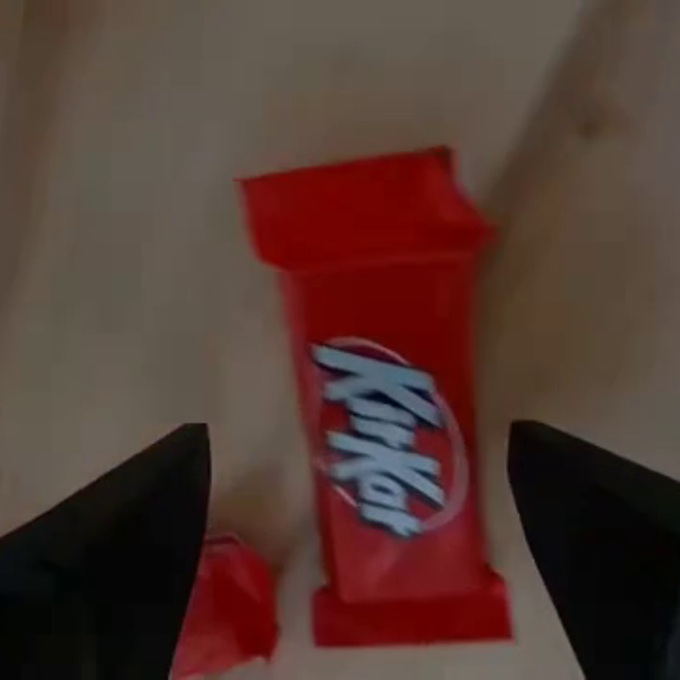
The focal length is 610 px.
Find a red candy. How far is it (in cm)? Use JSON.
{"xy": [371, 233], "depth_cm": 9.3}
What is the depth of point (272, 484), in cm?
12.1
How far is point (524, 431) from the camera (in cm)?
10.1
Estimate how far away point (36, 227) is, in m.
0.11
